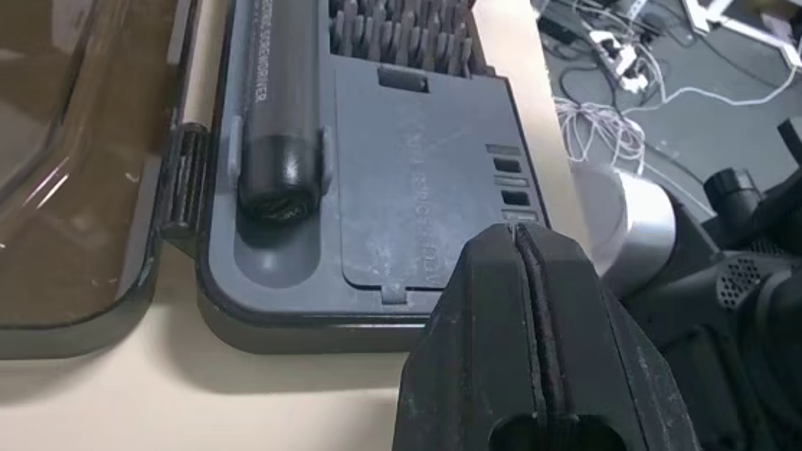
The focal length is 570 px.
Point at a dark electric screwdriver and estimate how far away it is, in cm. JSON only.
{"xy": [280, 163], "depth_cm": 11.5}
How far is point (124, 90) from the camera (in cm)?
13.6
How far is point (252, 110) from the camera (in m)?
0.124
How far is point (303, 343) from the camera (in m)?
0.114
